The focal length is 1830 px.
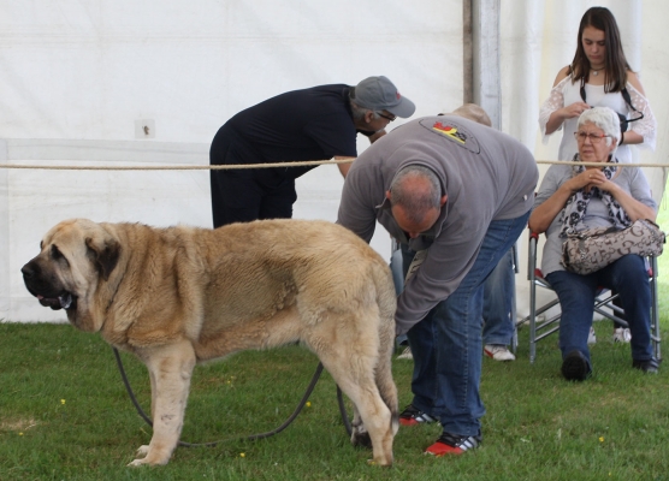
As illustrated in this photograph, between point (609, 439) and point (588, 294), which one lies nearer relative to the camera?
point (609, 439)

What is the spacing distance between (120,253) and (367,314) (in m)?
1.19

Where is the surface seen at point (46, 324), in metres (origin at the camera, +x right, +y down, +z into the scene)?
(-2.29, 0.66, 14.59)

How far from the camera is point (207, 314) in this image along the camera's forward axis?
8297mm

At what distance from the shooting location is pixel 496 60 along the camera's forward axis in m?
13.8

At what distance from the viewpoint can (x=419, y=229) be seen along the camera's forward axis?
7.54m

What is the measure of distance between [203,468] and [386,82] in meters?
4.05

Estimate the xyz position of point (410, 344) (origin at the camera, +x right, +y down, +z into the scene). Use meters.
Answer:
(0.39, 0.53, 9.42)

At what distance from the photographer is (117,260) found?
8.25 metres

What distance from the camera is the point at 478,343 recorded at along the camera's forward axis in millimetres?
8493

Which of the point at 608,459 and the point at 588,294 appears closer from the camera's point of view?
the point at 608,459

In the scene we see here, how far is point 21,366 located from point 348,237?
465cm

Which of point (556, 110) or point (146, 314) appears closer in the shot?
point (146, 314)

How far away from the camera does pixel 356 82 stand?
14.2 meters

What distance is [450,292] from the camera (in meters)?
8.16

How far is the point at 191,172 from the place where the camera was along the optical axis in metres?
14.4

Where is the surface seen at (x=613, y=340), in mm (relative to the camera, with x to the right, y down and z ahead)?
(2071, 747, 13642)

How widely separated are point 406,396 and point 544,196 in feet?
8.02

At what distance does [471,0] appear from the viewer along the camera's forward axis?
45.8 ft

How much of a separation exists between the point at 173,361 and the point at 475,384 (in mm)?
1410

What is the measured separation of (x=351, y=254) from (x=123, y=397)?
3.07 metres
